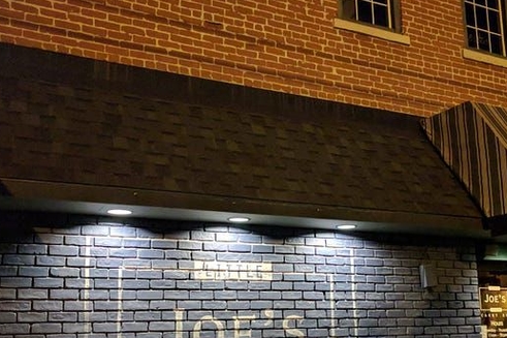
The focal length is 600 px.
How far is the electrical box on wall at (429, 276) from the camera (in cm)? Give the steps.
Edges: (426, 263), (430, 289)
Actual size ~ 30.4 cm
Size in pixels = sqrt((430 - 426)**2 + (289 - 263)**2) = 26 px
Depth = focal length * actual size / size in pixels = 600 * 30.4 / 26 = 701.5 cm
